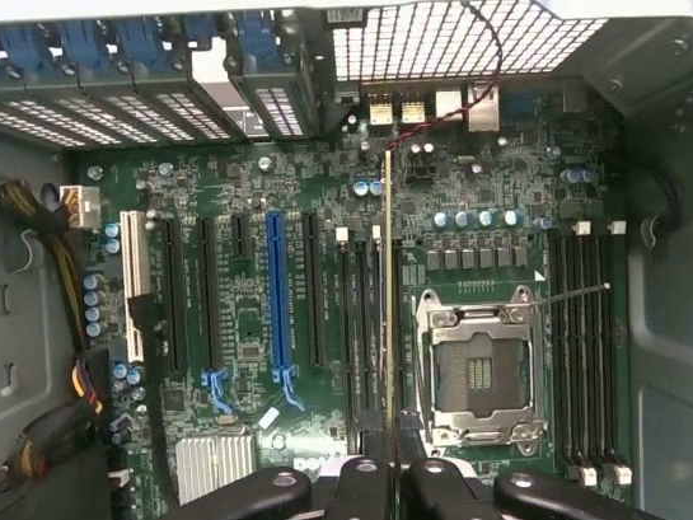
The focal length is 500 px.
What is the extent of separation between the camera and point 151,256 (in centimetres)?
29.9

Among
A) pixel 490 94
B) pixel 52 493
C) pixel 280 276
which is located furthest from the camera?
pixel 280 276

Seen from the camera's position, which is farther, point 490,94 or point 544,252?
point 544,252

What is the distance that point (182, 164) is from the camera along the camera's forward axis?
29.8 centimetres

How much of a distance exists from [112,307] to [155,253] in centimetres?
4.1

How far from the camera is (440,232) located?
0.30 metres

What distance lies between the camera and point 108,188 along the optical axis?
299 mm

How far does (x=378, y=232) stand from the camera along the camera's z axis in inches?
11.01

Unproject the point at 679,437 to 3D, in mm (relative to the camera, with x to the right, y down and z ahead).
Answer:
(175, 94, 256)

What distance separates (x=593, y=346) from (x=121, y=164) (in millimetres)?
300

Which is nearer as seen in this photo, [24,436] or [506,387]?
[24,436]

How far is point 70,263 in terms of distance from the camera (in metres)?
0.28

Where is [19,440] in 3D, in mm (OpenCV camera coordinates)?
(-152, 84, 234)

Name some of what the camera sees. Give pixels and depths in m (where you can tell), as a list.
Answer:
- CPU socket (477,369): 0.295 m
- motherboard (247,458): 0.295 m
- ram (387,305)

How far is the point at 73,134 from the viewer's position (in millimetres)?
261

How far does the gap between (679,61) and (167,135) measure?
241 mm

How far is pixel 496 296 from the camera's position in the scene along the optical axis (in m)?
0.30

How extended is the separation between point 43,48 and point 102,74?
0.02 metres
